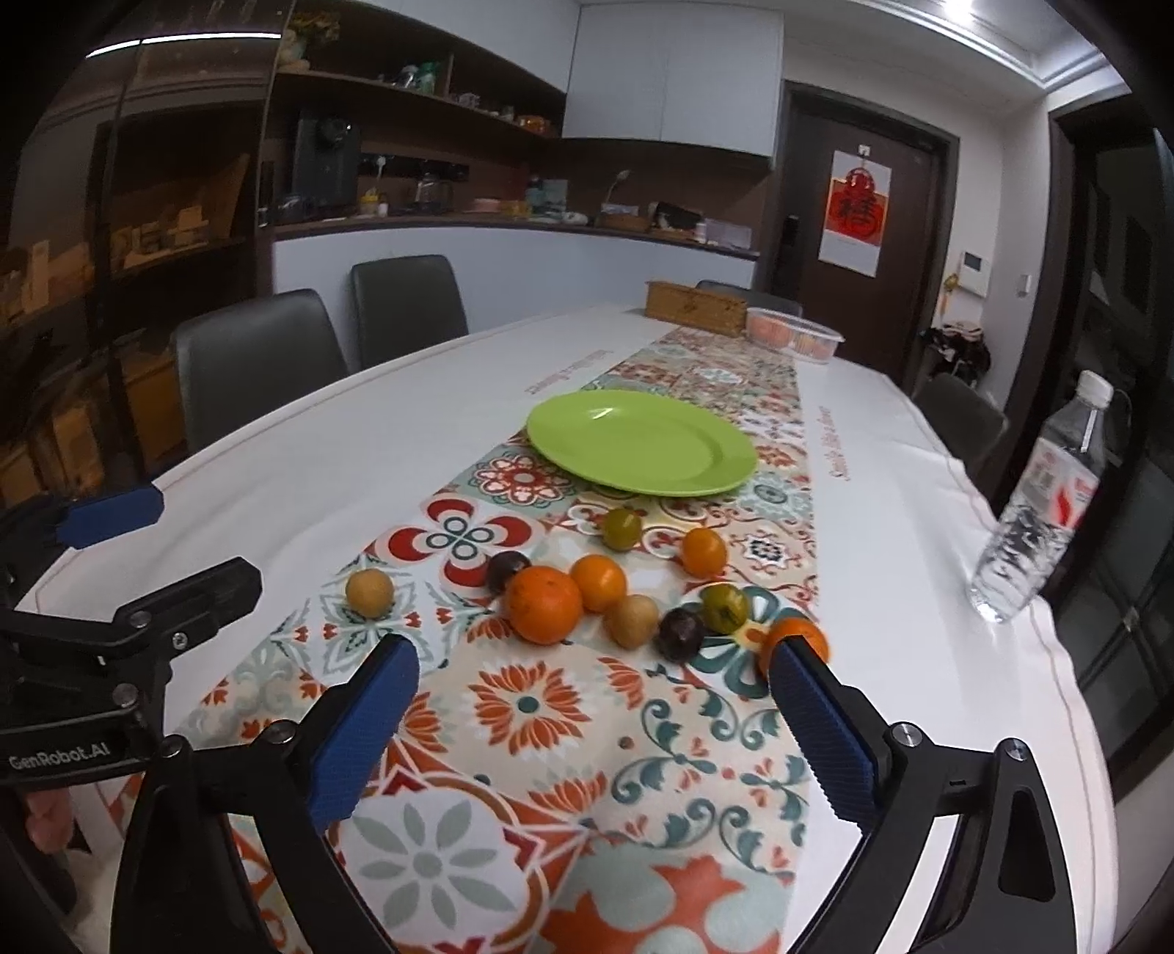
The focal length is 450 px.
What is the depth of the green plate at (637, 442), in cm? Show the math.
Physical size: about 21.6 cm
Opposite edges: (527, 420), (756, 465)
Size in pixels = sqrt((756 - 527)^2 + (465 - 420)^2) = 233 px
Depth = focal length * physical size / size in pixels = 450 * 21.6 / 233 = 41.7 cm
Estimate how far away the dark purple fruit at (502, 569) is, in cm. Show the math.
Physical size: about 2.6 cm
Opposite edges: (486, 585), (520, 553)
Size in pixels = sqrt((520 - 486)^2 + (585 - 553)^2) = 47 px
Depth = focal length * physical size / size in pixels = 450 * 2.6 / 47 = 24.9 cm
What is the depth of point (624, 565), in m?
0.29
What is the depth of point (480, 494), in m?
0.34
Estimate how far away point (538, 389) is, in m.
0.55
